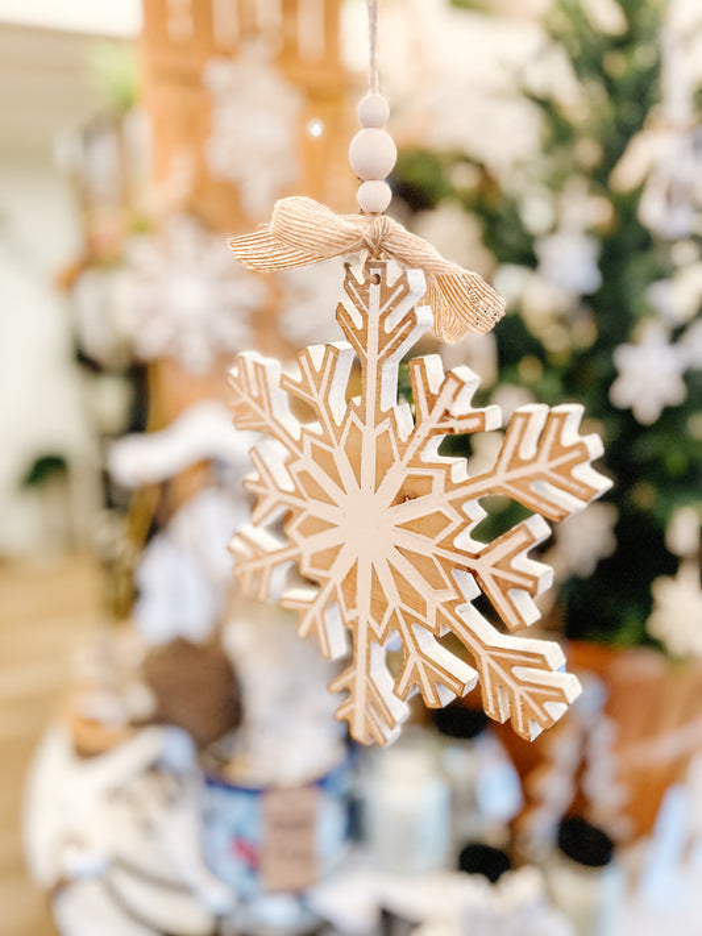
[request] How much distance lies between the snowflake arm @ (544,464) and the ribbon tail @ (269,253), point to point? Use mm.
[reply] 95 mm
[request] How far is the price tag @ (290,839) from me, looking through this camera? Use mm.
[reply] 621 mm
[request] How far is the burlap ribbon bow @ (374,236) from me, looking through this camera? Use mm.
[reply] 286 mm
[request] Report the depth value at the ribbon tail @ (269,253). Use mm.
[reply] 302 mm
